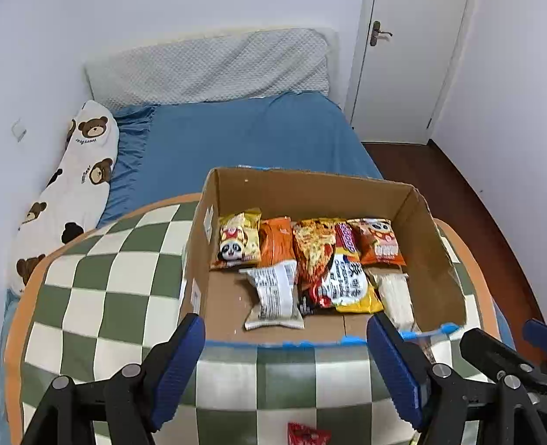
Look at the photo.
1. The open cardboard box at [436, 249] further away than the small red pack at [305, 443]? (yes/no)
Yes
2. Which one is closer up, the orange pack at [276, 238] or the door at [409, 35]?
The orange pack
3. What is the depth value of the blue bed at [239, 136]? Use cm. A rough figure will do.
126 centimetres
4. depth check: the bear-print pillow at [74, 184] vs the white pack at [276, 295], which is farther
The bear-print pillow
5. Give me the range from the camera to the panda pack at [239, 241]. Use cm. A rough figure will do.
38 centimetres
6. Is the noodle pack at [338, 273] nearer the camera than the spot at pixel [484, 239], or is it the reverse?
The noodle pack at [338, 273]
